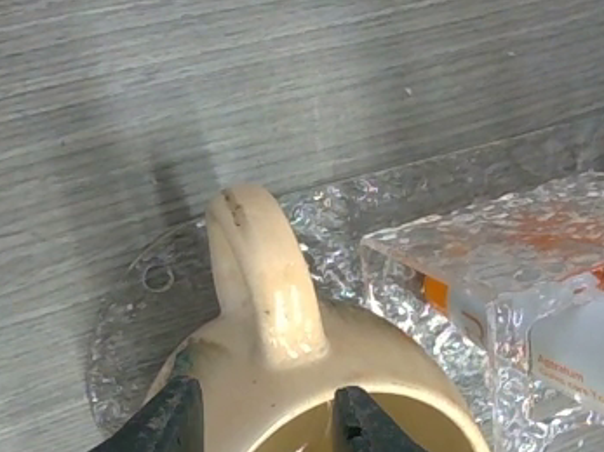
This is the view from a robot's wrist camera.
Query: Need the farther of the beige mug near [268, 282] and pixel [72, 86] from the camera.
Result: Pixel [72, 86]
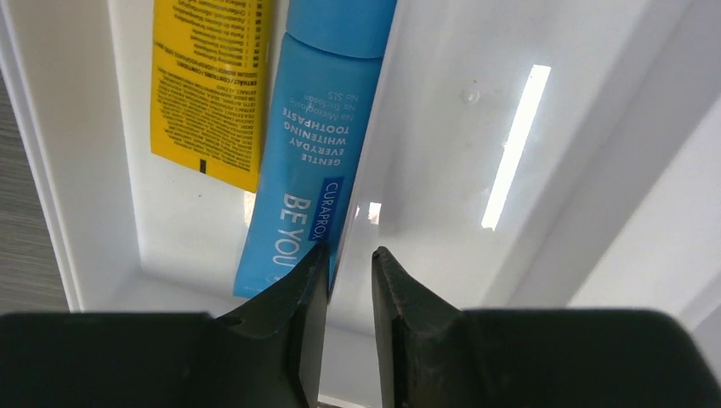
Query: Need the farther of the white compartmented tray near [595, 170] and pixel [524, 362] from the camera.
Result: The white compartmented tray near [595, 170]
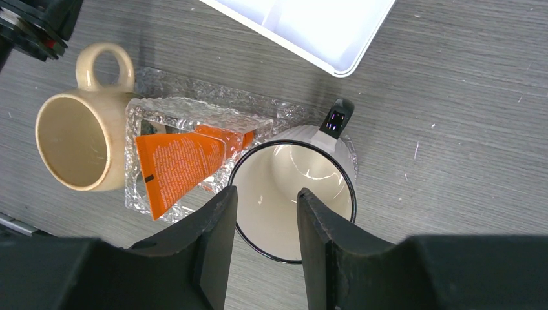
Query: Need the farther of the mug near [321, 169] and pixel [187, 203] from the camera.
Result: Pixel [187, 203]
